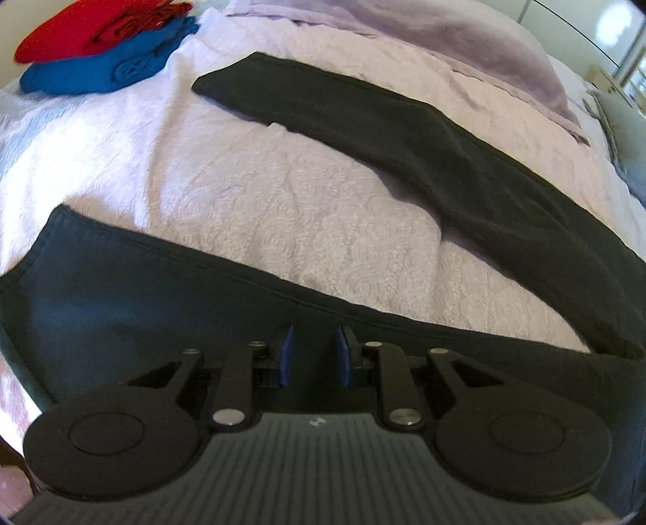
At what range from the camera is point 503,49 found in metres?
0.384

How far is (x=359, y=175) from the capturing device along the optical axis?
0.254 meters

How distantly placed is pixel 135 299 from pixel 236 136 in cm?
17.3

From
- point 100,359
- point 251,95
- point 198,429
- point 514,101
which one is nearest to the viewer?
point 198,429

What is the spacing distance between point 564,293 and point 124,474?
1.078 feet

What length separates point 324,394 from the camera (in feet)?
0.478

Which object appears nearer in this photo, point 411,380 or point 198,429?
point 198,429

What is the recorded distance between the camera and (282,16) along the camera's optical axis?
1.276 ft

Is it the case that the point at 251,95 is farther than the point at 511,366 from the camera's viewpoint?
Yes

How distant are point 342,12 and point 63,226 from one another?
0.517m

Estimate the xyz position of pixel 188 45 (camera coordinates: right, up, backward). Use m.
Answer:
(-0.195, 0.321, -0.331)

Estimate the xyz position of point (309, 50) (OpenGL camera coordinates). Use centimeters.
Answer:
(-1.6, 30.1, -35.4)

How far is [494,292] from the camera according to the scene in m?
0.223

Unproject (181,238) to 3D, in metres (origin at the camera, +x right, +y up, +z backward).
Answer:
(-0.097, 0.017, -0.196)

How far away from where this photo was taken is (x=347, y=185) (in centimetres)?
24.5

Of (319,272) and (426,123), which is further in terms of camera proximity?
(426,123)

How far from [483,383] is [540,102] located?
621 millimetres

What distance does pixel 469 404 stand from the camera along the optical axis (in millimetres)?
61

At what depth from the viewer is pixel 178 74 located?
0.296 meters

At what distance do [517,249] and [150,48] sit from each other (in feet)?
1.655

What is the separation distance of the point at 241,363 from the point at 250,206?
15.2 cm

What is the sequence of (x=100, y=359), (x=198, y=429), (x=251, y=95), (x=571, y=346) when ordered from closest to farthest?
1. (x=198, y=429)
2. (x=100, y=359)
3. (x=571, y=346)
4. (x=251, y=95)

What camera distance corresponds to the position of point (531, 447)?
42 mm
